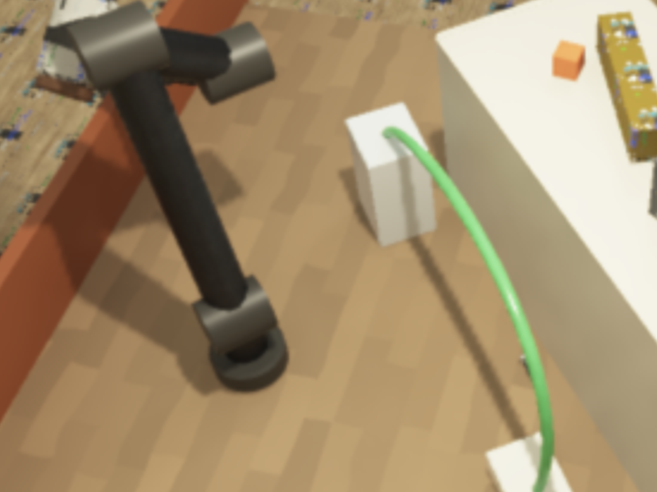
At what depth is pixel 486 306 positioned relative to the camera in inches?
52.90

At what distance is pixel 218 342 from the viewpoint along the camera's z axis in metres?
1.239

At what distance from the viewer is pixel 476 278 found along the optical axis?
4.505ft

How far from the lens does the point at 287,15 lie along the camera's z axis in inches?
68.50

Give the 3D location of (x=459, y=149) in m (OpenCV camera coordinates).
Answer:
(0.154, -0.113, 1.323)

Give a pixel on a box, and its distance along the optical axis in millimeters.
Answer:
(631, 87), 1095 millimeters

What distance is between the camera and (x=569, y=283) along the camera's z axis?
3.688 ft

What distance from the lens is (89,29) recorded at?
3.561 ft

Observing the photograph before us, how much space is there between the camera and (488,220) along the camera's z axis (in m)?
1.321

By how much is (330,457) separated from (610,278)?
0.399 metres

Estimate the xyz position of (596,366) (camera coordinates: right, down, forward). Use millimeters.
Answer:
(275, 125, 1143)

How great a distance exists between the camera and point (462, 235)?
1420mm
